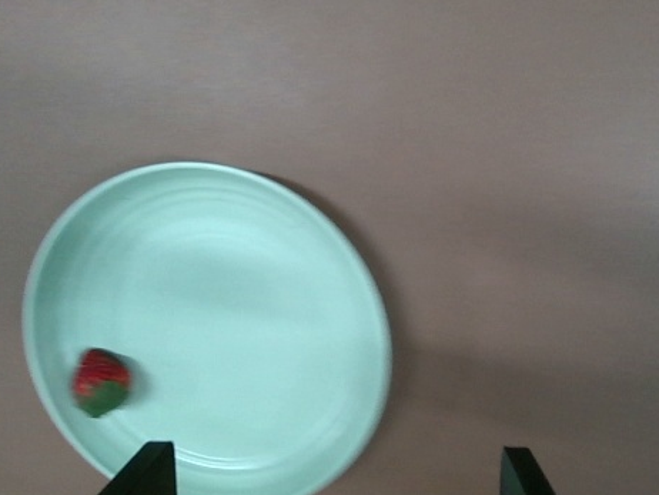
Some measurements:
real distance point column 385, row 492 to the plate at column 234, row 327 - 13.4 centimetres.
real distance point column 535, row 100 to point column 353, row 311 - 14.3 centimetres.
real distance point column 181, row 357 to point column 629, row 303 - 25.2 centimetres.
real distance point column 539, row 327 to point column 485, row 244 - 5.5 centimetres.
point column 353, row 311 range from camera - 29.6 centimetres.
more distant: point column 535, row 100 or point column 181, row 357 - Point column 181, row 357.
